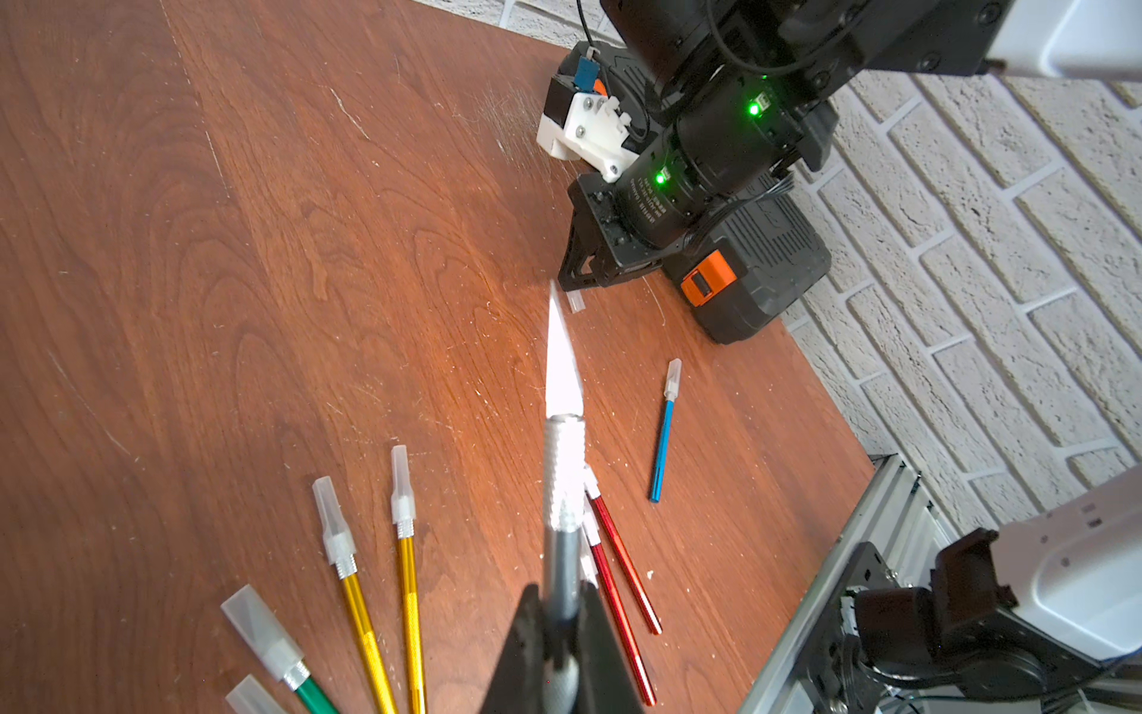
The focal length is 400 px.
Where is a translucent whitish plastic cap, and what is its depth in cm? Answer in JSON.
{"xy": [256, 623], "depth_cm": 17.8}
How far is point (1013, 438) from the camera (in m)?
0.50
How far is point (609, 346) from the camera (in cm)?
37.2
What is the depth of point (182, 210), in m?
0.24
